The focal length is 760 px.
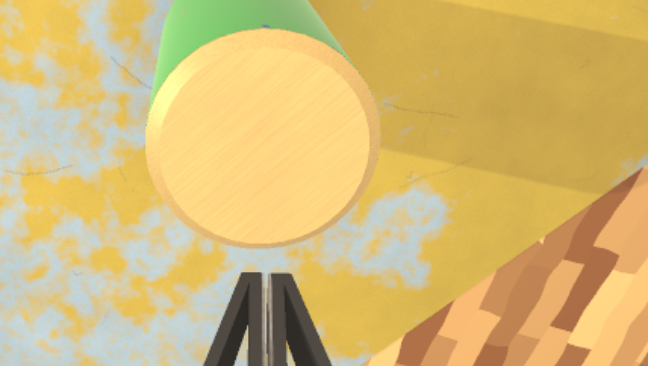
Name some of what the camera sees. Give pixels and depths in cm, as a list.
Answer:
- can [256, 114]: 20.2 cm

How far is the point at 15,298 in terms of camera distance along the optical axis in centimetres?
35.0

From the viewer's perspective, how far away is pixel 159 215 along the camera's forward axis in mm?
343

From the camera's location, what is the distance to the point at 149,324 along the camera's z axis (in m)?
0.367

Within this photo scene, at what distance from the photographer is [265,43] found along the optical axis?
0.640ft

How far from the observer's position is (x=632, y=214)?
38.4cm

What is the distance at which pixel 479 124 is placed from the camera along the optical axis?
0.349 meters

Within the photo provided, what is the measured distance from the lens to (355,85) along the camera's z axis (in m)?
0.204
